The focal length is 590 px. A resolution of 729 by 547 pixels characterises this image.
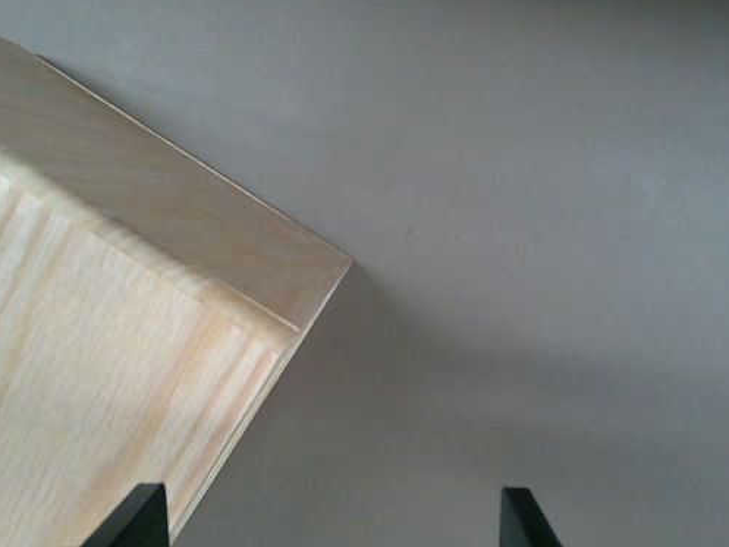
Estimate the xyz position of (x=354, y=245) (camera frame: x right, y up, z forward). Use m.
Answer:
(-0.008, 0.023, 0.483)

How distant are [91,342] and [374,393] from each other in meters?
0.323

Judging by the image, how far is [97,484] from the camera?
238 mm

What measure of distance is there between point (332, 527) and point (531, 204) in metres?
0.341

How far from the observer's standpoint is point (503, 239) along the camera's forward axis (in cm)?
47.2

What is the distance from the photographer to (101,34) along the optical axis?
472mm

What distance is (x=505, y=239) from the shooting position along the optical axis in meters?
0.472

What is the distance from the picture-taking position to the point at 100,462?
9.28 inches

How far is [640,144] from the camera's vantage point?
455mm

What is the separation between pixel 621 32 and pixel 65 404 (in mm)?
443

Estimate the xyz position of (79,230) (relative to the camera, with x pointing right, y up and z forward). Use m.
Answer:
(-0.098, 0.015, 0.206)

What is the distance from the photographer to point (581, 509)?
0.515m

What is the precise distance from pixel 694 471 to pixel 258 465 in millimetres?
385

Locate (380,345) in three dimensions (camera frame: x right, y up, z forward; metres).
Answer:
(0.014, -0.062, 0.497)

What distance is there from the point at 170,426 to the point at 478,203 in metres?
0.322

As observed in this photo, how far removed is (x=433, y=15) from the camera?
0.449 metres

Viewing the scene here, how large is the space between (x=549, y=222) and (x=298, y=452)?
29.7cm

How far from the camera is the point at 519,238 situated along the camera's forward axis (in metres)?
0.472
